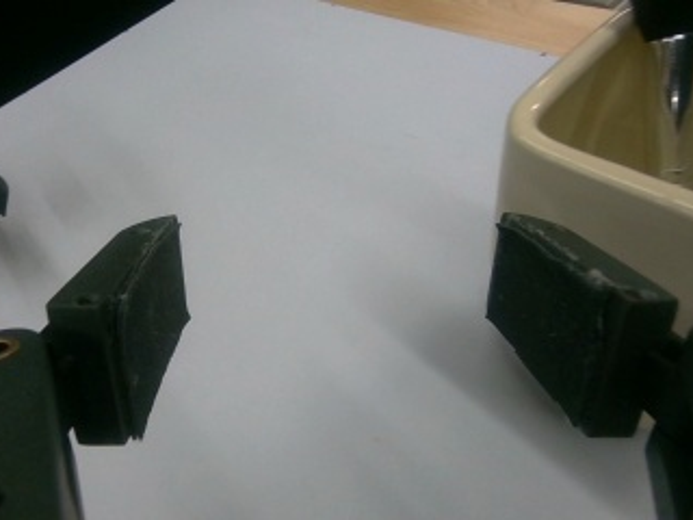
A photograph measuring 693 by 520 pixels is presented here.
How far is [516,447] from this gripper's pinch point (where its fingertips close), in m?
0.11

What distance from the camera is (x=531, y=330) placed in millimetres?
95

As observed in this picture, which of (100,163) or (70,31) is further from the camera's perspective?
(70,31)

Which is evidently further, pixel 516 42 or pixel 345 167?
pixel 516 42

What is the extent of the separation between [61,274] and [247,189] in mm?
129

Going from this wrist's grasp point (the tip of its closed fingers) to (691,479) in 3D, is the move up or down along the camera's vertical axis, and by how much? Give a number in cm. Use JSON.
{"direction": "down", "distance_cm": 2.4}

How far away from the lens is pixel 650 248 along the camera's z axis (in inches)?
4.62

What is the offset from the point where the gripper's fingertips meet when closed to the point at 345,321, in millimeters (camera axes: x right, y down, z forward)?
(0, 23, 113)

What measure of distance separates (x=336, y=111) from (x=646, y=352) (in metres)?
0.28

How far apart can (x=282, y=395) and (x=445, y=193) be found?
0.14 meters

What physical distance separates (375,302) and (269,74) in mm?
239

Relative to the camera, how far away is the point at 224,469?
0.19 meters

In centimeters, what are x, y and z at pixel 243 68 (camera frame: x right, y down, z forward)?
(-8.8, -16.3, 39.3)

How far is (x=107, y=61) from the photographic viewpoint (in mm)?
450

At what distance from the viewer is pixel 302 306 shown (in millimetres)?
235

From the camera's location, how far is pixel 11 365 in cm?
6.2

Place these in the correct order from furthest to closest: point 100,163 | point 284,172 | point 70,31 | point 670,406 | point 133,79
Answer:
1. point 70,31
2. point 133,79
3. point 100,163
4. point 284,172
5. point 670,406

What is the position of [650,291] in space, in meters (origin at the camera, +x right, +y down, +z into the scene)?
(0.047, 0.005, 0.077)

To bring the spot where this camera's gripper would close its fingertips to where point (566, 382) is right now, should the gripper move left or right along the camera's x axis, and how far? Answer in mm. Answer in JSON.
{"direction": "right", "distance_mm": 40}

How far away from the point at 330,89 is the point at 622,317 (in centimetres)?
30.9

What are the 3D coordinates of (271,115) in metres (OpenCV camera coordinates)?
(-0.055, -0.106, 0.342)

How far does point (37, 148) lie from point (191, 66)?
0.493 feet

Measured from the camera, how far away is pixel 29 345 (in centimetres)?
6.6

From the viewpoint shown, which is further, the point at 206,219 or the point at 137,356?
the point at 206,219

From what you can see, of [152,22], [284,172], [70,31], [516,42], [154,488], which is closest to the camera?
[154,488]

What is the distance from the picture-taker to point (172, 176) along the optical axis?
0.32m

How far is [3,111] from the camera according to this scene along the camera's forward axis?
1.411ft
